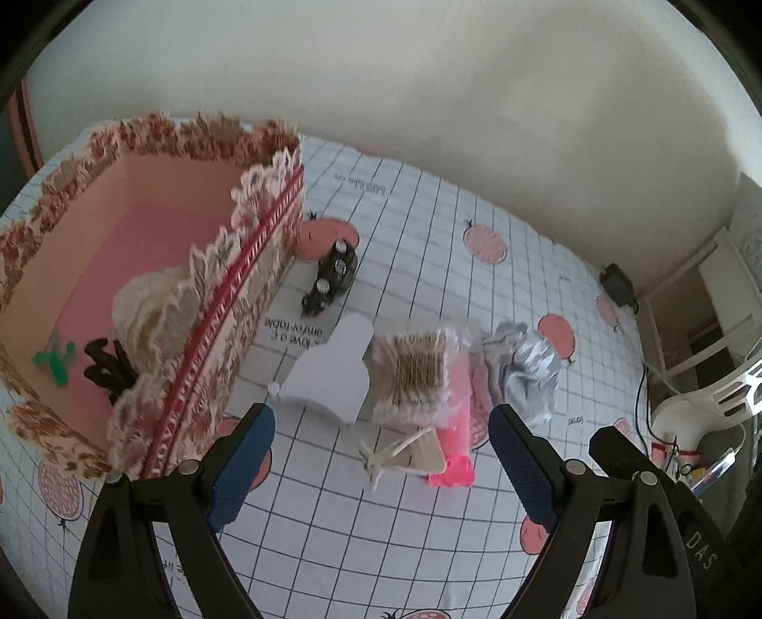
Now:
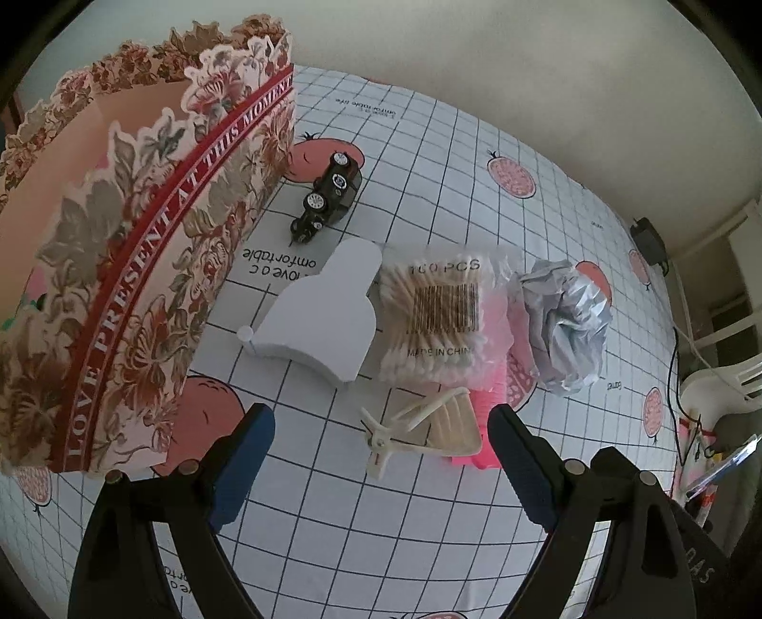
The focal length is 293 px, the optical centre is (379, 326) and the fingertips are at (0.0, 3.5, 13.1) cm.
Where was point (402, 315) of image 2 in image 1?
[388, 375]
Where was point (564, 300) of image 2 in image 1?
[515, 358]
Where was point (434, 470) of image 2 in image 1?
[415, 489]
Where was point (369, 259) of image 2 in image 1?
[364, 334]
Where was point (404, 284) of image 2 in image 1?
[390, 351]
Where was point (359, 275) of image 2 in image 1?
[356, 345]
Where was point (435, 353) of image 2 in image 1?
[412, 402]
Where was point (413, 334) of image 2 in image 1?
[396, 389]
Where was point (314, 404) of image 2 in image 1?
[323, 440]
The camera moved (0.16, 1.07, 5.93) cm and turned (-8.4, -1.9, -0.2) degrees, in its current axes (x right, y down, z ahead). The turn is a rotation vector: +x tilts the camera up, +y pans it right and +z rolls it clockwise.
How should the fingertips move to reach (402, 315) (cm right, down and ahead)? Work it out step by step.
Same point in image 1: (388, 375)
Lens distortion: small
Corrected for the turn = (388, 375) rotated by (8.4, 1.9, 0.2) degrees = (397, 332)
Disparity in y = 332 − 315 = 17 px
Pixels from centre = 332 − 326 = 6 px
Depth = (focal length × move down − pixels from centre × move ahead) / disparity = (293 × 1.07 − 6 × 5.93) / 17 = (313.51 − 35.58) / 17 = 277.93 / 17 = 16.3 cm
Right of the camera = (x − centre x) × depth / focal length = (402 − 379) × 16.3 / 293 = 1.3 cm
Down from the camera = (y − centre y) × depth / focal length = (315 − 326) × 16.3 / 293 = -0.6 cm
From the fingertips = (right, down, depth) − fingertips = (1.3, -0.6, 16.3) − (0.0, 3.5, 13.1) = (1.3, -4.1, 3.2) cm
Between the fingers? no
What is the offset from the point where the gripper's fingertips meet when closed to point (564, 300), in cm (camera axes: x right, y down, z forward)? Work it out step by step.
Same point in image 1: (515, 358)
Lens distortion: too large to triangulate
Depth ≈ 16.2 cm
Right of the camera ≈ 11.9 cm
Down from the camera ≈ -1.7 cm
From the fingertips = (right, down, depth) − fingertips = (11.9, -1.7, 16.2) − (0.0, 3.5, 13.1) = (11.9, -5.2, 3.1) cm
Between the fingers? no
